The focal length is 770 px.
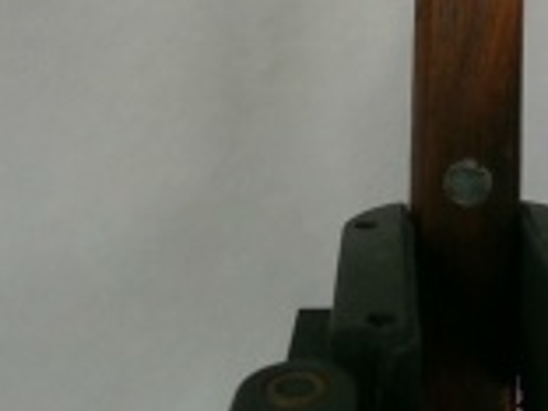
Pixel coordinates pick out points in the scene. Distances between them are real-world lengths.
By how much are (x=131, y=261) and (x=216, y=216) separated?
0.057ft

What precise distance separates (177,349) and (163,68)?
0.05 meters

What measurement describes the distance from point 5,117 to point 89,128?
0.56 inches

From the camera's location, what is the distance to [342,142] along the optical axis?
0.14 metres

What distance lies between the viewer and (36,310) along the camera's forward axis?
147 mm

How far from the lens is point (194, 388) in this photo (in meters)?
0.15

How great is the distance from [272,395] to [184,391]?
85 mm

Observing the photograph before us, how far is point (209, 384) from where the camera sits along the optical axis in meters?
0.15

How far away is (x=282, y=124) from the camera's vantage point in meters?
0.14

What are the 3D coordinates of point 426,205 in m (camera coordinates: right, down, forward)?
(0.018, 0.000, 0.086)

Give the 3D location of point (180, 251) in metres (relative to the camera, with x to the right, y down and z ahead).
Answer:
(-0.016, 0.008, 0.145)

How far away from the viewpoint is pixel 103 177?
5.66 inches

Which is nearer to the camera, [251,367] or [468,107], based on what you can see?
[468,107]

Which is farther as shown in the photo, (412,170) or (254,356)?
(254,356)

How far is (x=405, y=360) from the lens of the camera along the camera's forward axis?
0.07 meters

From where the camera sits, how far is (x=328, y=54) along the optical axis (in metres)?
0.14

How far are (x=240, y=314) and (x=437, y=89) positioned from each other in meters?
0.07

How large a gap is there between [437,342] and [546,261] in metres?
0.02

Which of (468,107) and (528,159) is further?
(528,159)

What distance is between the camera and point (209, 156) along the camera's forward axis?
0.14 metres

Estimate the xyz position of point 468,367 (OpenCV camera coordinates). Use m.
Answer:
(0.023, 0.019, 0.089)
